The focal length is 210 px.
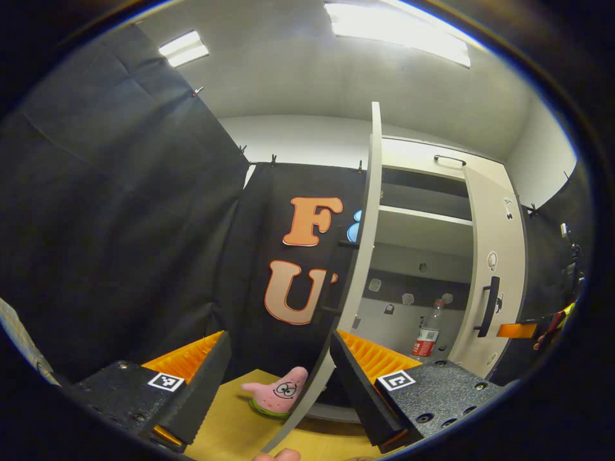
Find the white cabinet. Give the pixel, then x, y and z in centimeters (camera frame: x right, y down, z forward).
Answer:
(424, 230), at (35.0, 0.0, 54.2)

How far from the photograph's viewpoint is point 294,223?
1013 mm

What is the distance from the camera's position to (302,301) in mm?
848

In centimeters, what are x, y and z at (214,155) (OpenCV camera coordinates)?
(-43.0, -40.9, 84.5)

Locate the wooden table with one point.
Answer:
(232, 422)

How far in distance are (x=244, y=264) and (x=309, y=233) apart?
35.0cm

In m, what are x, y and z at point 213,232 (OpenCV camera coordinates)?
(-0.422, 0.007, 0.856)

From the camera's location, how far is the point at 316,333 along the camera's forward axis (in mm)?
782

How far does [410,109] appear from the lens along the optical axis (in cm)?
178.7

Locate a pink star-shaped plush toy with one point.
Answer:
[280, 392]

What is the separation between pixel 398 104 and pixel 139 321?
2932 millimetres

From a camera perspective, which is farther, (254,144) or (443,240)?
(254,144)

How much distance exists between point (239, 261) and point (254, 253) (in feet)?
0.307

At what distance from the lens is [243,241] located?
94.9 centimetres

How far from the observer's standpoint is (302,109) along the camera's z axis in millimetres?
2378

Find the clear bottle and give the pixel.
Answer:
[428, 330]

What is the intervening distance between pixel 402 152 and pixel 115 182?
85.5 cm

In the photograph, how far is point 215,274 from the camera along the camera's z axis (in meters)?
0.816

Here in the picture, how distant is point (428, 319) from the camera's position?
1.430 feet

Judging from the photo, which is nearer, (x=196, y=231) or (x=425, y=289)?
(x=425, y=289)
